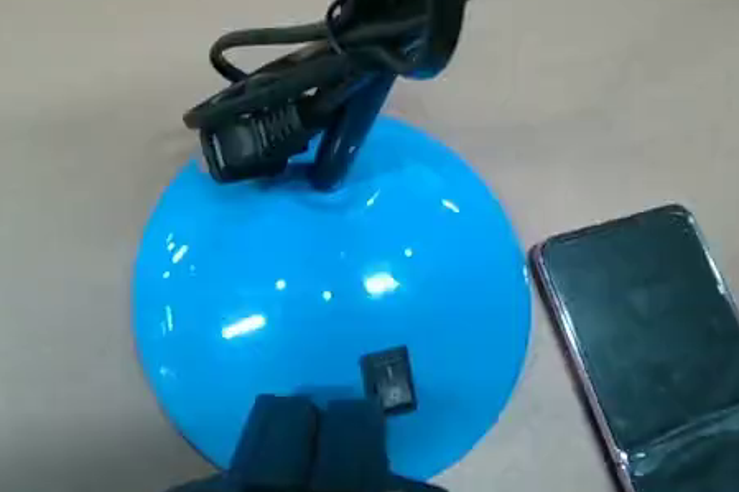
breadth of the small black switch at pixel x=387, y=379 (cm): 1.5
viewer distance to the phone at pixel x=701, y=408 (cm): 23.3
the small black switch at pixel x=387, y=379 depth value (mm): 187
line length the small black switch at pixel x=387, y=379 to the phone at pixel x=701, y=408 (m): 0.129
